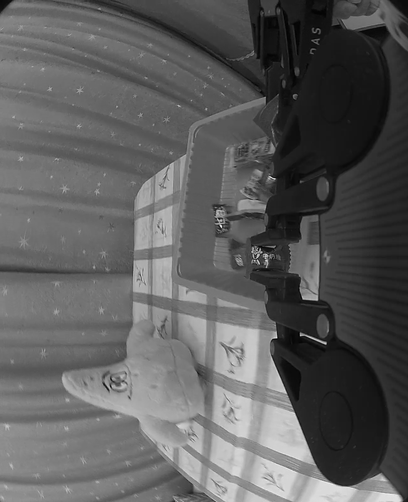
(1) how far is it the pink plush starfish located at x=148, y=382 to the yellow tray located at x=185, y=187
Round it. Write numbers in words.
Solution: Thirty-two centimetres.
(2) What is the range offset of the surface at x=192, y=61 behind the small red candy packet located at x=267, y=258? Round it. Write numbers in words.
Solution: Seventy-four centimetres.
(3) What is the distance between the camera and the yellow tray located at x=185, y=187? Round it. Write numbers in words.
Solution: Thirty-six centimetres.
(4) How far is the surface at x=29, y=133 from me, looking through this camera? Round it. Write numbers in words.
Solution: Fifty-three centimetres.
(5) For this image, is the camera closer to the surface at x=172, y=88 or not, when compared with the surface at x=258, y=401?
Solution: Nope.
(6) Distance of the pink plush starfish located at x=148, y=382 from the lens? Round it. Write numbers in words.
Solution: Thirty-three centimetres.
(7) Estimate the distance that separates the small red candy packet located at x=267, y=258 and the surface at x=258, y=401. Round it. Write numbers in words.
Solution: Twenty-eight centimetres.
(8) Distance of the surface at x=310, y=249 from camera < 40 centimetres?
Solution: Yep.
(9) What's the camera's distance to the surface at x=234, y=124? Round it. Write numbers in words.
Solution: Thirty-two centimetres.
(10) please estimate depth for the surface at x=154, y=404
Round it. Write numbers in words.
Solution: Thirty-one centimetres.
